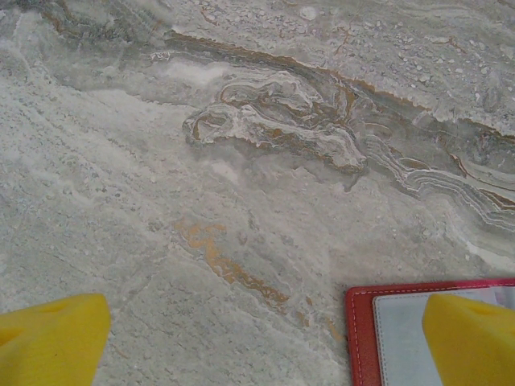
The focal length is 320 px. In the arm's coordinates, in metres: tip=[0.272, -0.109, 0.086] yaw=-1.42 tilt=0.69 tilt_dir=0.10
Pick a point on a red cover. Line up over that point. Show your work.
Red cover: at (365, 367)
Going straight down, the gripper lands at: (261, 295)
Error right in the picture: about 0.051 m
Error up in the picture: about -0.035 m
Picture right, in the arm's axes = (cos(yaw), sin(yaw)) = (cos(-1.42), sin(-1.42)) = (0.150, -0.989)
Picture up, in the arm's axes = (-sin(yaw), cos(yaw)) = (0.989, 0.150)
Move = error right * picture right + error up * picture up = 0.051 * (0.150, -0.989) + (-0.035) * (0.989, 0.150) = (-0.027, -0.056) m
New position = tip + move = (0.272, -0.109) + (-0.027, -0.056) = (0.245, -0.165) m
Length of the move = sqrt((-0.027)^2 + (-0.056)^2) = 0.062 m
Already lined up (within 0.02 m)? 0.062 >= 0.02, so no
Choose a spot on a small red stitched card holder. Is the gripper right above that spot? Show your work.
Small red stitched card holder: at (389, 350)
Going straight down, the gripper lands at: (261, 295)
Error right in the picture: about 0.065 m
Error up in the picture: about -0.027 m
Picture right, in the arm's axes = (cos(yaw), sin(yaw)) = (cos(-1.42), sin(-1.42)) = (0.150, -0.989)
Picture up, in the arm's axes = (-sin(yaw), cos(yaw)) = (0.989, 0.150)
Move = error right * picture right + error up * picture up = 0.065 * (0.150, -0.989) + (-0.027) * (0.989, 0.150) = (-0.017, -0.068) m
New position = tip + move = (0.272, -0.109) + (-0.017, -0.068) = (0.255, -0.177) m
Length of the move = sqrt((-0.017)^2 + (-0.068)^2) = 0.070 m
Lined up (within 0.02 m)? 0.070 >= 0.02, so no
